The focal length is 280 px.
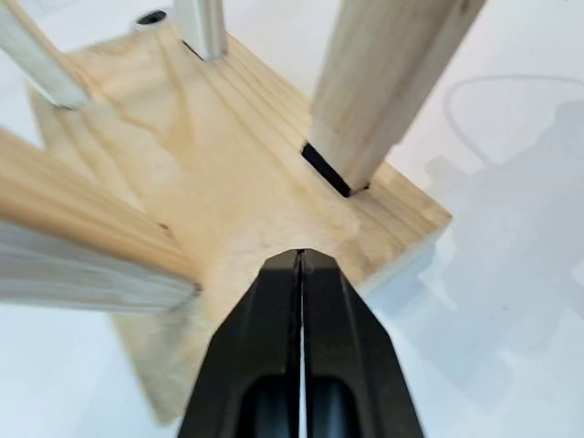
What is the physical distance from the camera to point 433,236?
133 millimetres

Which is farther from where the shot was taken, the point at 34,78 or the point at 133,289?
the point at 34,78

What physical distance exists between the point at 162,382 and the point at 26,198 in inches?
3.01

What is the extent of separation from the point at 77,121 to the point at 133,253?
0.503 feet

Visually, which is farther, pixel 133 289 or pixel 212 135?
pixel 212 135

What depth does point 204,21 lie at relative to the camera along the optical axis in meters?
0.196

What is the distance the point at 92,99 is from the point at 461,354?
0.272 metres

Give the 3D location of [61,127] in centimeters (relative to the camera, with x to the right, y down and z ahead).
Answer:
(-15.1, -7.1, 17.6)

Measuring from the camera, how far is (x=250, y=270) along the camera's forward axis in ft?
0.403

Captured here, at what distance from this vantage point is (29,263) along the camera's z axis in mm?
65

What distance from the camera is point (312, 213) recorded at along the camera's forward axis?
0.135 m

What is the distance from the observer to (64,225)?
6.7 cm

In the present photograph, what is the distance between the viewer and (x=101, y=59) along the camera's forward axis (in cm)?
21.2

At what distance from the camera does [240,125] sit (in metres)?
0.173

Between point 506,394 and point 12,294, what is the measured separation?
0.185m

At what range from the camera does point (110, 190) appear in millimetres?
151

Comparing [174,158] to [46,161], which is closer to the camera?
[46,161]

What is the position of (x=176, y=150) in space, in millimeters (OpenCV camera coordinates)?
(-72, -53, 164)

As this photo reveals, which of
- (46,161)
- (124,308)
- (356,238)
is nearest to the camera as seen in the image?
(46,161)

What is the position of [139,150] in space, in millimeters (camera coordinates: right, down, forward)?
(-95, -53, 165)

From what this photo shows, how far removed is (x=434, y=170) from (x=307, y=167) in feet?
0.331

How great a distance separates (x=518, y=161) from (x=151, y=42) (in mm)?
296

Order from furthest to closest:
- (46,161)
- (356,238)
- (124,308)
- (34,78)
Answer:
(34,78)
(356,238)
(124,308)
(46,161)
